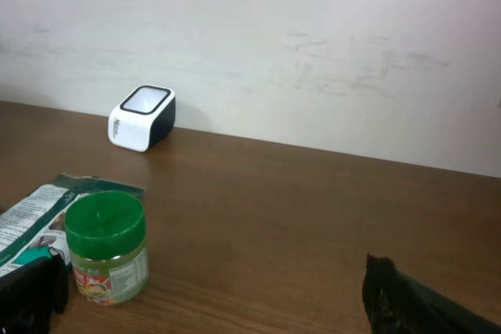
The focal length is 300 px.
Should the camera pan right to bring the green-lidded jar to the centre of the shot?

No.

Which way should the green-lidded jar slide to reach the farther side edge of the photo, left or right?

Right.

